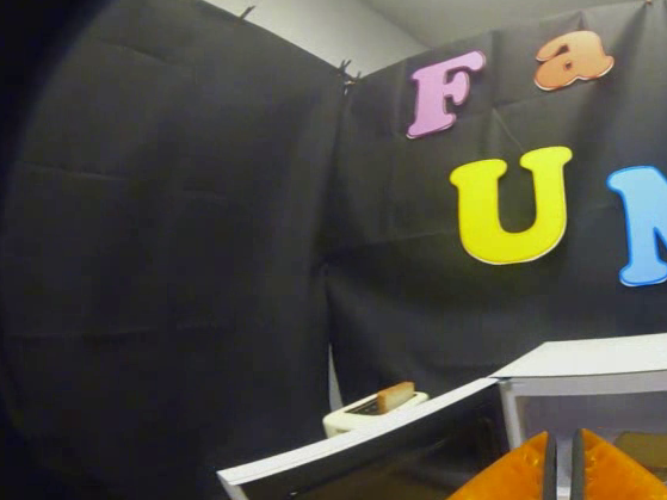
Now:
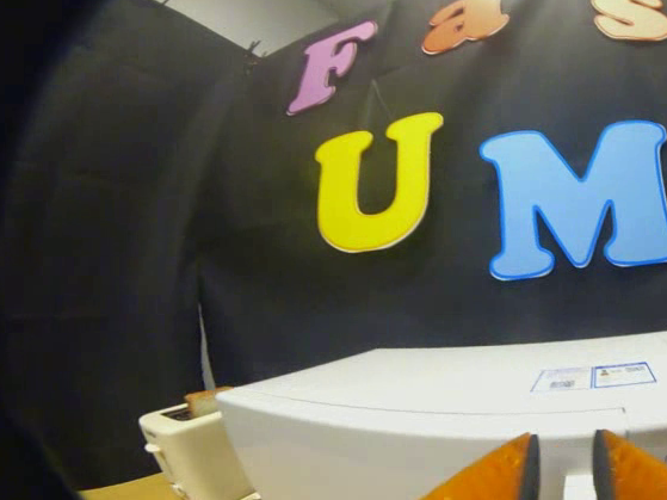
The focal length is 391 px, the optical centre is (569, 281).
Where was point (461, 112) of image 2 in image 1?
[583, 146]
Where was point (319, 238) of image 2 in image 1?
[462, 251]
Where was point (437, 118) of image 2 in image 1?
[566, 152]
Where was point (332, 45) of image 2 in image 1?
[441, 73]
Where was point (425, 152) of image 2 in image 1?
[559, 181]
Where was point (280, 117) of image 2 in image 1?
[398, 139]
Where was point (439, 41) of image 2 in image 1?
[551, 77]
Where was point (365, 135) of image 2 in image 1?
[499, 163]
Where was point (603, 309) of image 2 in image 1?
out of view
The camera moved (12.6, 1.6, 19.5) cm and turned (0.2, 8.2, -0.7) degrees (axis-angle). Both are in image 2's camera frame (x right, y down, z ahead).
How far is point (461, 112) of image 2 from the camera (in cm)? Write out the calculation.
Same point in image 1: (583, 146)
Lens distortion: too large to triangulate
Estimated depth: about 67.8 cm
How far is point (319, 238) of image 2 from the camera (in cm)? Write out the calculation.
Same point in image 1: (462, 251)
Lens distortion: too large to triangulate
Estimated depth: about 69.1 cm
